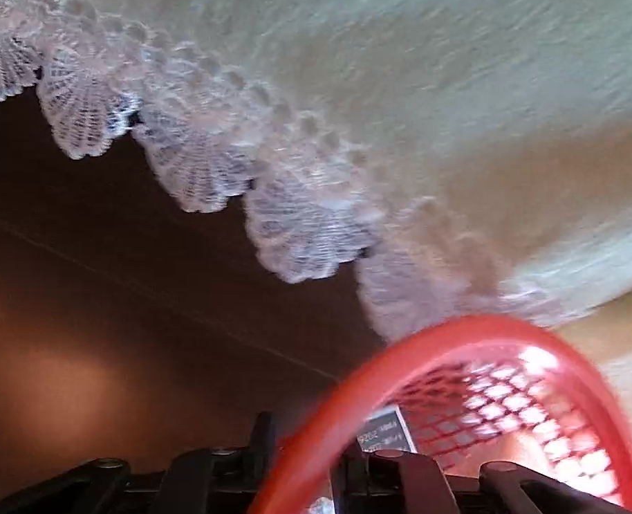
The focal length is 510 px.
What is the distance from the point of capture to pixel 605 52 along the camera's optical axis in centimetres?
15.0

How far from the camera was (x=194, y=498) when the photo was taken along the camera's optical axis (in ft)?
0.241

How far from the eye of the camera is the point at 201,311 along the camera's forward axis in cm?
30.0

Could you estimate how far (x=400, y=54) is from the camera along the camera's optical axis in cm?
18.0

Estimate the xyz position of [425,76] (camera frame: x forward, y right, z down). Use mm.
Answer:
(182, 40, -66)

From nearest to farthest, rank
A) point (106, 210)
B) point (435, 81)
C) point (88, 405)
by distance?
1. point (435, 81)
2. point (88, 405)
3. point (106, 210)

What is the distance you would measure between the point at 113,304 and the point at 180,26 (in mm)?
157

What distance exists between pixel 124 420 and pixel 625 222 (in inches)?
9.95

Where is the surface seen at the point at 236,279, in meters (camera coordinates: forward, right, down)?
(0.316, -0.048, 0.013)

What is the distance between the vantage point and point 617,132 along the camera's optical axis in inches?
6.50

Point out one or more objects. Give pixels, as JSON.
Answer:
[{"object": "white lace hem", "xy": [194, 152]}, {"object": "red mesh basket", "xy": [527, 360]}]

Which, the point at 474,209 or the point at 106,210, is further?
the point at 106,210

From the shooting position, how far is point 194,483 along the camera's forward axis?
0.079 metres

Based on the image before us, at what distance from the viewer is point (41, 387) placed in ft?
0.778

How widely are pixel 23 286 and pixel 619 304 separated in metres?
0.298

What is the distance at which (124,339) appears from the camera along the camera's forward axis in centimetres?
27.2

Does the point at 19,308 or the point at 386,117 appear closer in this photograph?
the point at 386,117

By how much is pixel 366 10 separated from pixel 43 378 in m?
0.227
